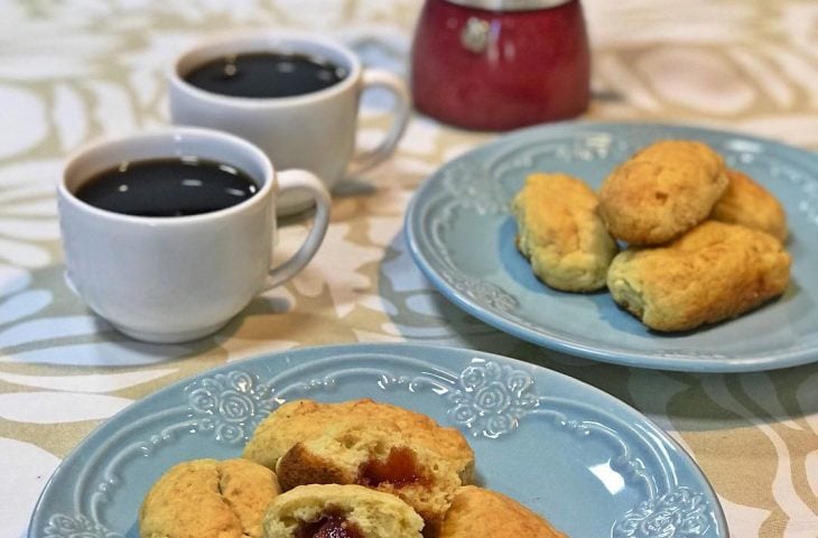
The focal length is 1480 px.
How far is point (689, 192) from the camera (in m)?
0.539
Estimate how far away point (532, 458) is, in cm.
46.8
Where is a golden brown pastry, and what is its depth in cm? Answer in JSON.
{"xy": [699, 277], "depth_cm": 52.1}
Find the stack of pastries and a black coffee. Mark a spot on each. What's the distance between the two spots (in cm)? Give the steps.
Stack of pastries: pixel (660, 234), depth ≈ 53.1 cm
Black coffee: pixel (168, 188), depth ≈ 53.4 cm
Offset in the image plane ≈ 17.8 cm
Depth offset = 53.4 − 53.1 = 0.3 cm
Distance = √(offset in the image plane² + depth offset²) = √(17.8² + 0.3²) = 17.8 cm
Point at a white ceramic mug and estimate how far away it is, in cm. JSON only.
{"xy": [178, 249], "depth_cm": 50.0}
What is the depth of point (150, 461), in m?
0.457
